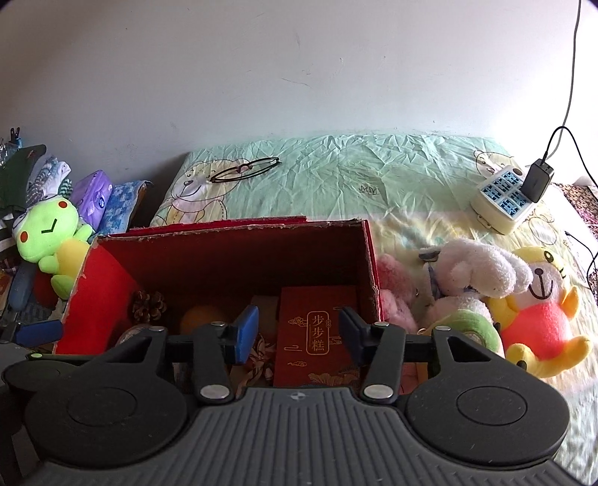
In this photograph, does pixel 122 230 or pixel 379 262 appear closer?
pixel 379 262

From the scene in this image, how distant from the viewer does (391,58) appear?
1.414ft

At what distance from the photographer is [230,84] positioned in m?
0.48

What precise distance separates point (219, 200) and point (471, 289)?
1.334 feet

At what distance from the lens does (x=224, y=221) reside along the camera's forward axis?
24.9 cm

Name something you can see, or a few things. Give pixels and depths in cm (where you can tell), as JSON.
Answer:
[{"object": "tan gourd", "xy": [200, 316]}, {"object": "open red cardboard box", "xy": [232, 228], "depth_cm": 24.4}, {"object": "yellow bear", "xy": [542, 318]}, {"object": "red gift box", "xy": [318, 337], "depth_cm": 25.9}, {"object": "white plush", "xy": [475, 277], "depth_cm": 22.6}, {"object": "pink plush", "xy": [392, 295], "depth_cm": 24.3}]

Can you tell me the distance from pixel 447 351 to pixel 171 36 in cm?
60.8

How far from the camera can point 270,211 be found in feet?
1.45

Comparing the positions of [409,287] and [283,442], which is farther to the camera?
[409,287]

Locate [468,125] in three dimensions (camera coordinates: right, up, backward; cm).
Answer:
(39.5, 27.4, -52.2)

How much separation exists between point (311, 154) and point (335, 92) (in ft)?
0.46

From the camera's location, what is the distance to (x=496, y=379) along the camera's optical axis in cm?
5.1

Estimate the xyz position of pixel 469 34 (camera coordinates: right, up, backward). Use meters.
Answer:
(0.340, 0.415, -0.357)

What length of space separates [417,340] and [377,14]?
535 millimetres

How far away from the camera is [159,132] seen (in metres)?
0.56

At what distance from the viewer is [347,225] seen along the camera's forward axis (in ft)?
0.78

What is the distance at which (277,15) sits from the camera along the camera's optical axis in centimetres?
37.3

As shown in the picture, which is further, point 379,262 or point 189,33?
point 189,33
